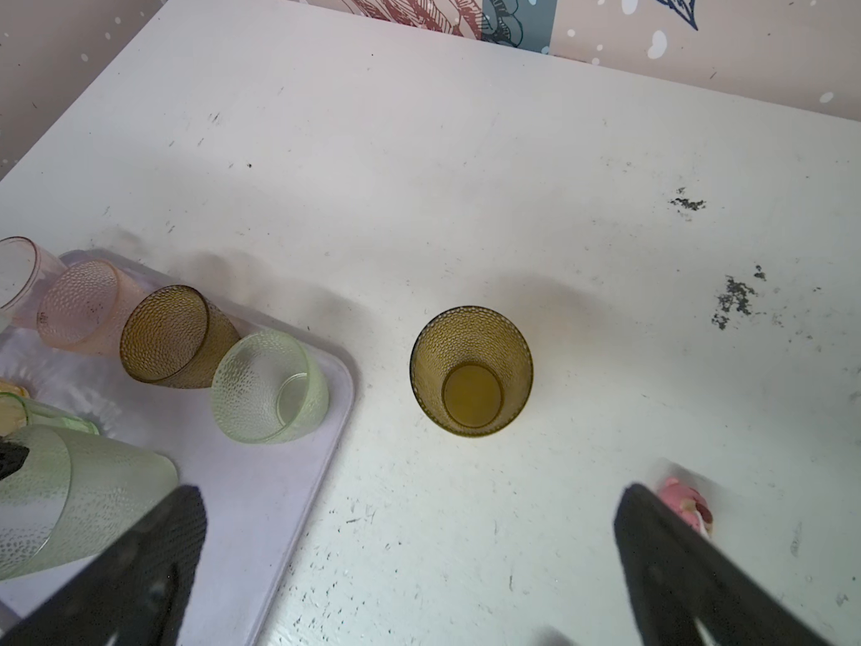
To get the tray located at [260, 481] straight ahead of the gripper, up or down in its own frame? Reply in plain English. It's down in the gripper's frame.
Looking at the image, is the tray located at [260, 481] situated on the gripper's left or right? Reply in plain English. Left for the tray located at [260, 481].
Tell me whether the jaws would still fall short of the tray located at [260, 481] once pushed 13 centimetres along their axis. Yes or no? yes
